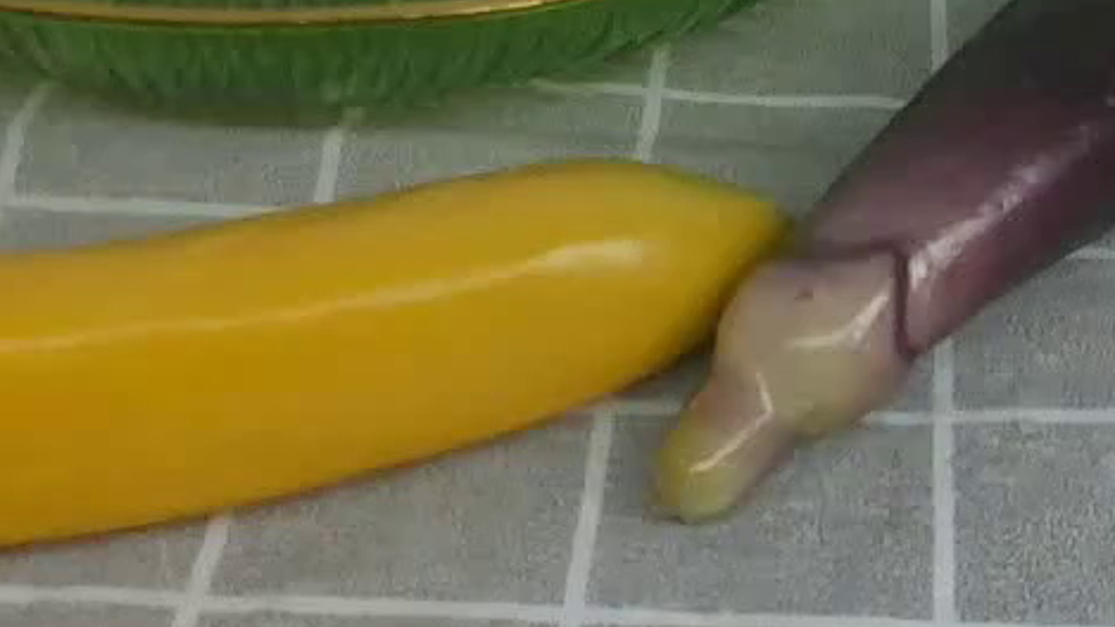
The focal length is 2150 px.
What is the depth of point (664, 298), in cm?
29.7
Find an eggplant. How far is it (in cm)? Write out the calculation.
Position in the image: (1092, 96)
Edges: (939, 70), (1064, 255)
Size in pixels = √((1064 − 939)² + (255 − 70)²) = 223 px
Real size ≈ 3.4 cm
Distance = focal length × real size / size in pixels = 2150 × 3.4 / 223 = 32.8 cm
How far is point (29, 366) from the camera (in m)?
0.265
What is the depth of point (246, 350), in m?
0.271
